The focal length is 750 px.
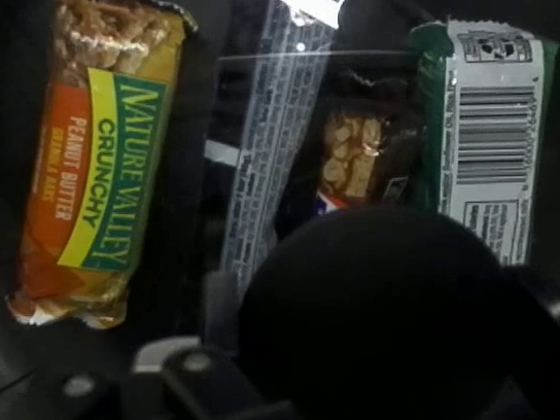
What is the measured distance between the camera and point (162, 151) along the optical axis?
0.860 feet

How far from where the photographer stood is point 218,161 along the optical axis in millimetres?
253

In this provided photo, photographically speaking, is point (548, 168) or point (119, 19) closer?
point (119, 19)

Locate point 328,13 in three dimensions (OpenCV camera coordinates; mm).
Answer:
(15, -62, 242)

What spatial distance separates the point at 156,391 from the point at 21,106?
16.8 cm

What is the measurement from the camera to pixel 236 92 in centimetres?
24.8

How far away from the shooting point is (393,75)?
0.257 meters

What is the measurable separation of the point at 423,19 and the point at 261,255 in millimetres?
99

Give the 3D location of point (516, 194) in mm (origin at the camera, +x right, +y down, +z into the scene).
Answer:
(80, -5, 261)

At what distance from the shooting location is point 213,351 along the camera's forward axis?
126 millimetres

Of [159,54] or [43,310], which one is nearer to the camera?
[159,54]

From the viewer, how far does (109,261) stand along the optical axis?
0.253 meters

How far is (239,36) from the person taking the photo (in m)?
0.248

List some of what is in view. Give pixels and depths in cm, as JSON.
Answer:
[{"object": "green-edged bar", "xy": [488, 136], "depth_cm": 25.5}, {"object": "small nut bar", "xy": [353, 155], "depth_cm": 25.1}, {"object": "grey-backed wrapper", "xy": [279, 114], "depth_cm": 24.5}, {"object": "Nature Valley bar", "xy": [99, 168], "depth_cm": 24.2}]

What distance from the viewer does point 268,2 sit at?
24.3 cm

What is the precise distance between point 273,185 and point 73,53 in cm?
7.7

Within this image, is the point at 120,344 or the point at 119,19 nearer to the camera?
the point at 119,19

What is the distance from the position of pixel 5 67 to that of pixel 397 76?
0.133 meters
